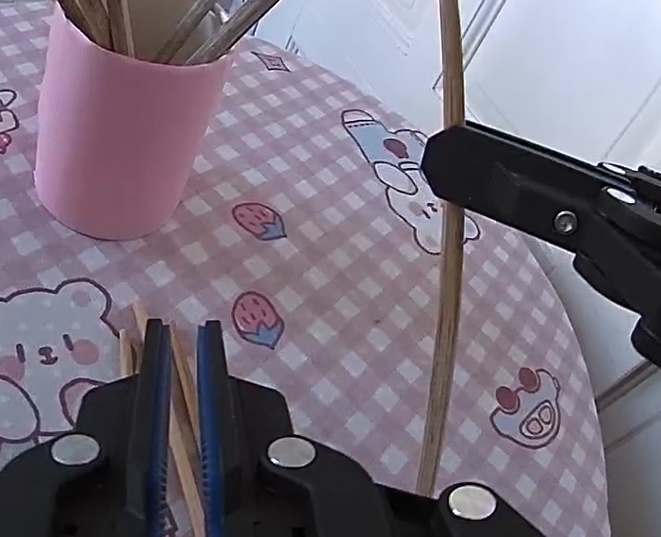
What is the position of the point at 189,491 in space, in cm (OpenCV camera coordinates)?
(-5.2, 9.0, 21.7)

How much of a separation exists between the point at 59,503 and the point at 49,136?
8.25 inches

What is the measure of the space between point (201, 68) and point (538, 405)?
26.9 cm

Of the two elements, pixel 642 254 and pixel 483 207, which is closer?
pixel 642 254

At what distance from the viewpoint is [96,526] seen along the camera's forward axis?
0.069 m

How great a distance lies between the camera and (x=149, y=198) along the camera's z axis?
0.262 m

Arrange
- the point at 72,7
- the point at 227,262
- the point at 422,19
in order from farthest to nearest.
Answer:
the point at 422,19 → the point at 227,262 → the point at 72,7

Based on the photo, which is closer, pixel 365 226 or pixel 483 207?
pixel 483 207

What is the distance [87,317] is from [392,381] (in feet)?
0.508

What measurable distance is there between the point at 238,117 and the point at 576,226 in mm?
294

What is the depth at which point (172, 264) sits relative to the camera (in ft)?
0.922

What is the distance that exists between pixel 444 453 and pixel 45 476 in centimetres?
24.5

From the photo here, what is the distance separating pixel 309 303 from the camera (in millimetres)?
306

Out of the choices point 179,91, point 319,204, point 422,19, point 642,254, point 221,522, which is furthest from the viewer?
point 422,19

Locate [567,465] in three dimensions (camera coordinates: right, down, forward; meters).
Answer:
(0.146, 0.118, 0.315)

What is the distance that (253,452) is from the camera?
8.6 cm

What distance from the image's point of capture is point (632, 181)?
14.6 centimetres

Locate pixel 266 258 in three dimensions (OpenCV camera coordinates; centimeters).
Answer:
(-3.4, -0.6, 31.1)

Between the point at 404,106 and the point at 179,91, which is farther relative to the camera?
the point at 404,106

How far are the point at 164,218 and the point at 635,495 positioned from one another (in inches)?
19.30

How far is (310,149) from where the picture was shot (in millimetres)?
385

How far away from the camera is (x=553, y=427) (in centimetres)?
32.7

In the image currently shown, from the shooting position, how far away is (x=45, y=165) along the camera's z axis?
9.72 inches
